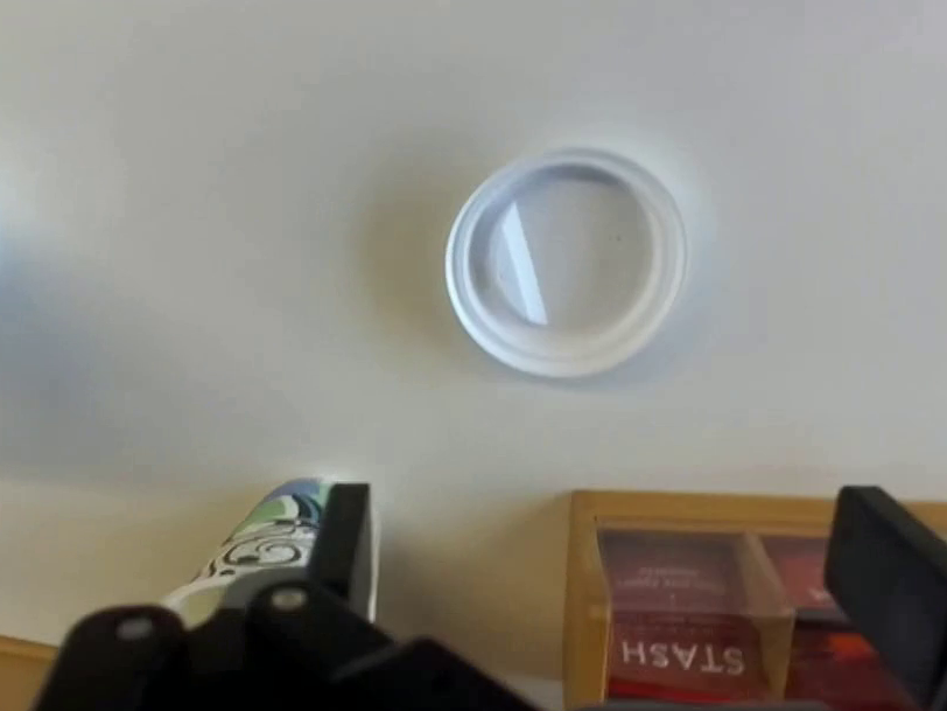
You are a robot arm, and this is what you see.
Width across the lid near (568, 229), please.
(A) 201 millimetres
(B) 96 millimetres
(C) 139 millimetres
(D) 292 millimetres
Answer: B
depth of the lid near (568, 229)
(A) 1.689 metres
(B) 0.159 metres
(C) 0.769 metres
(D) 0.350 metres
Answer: D
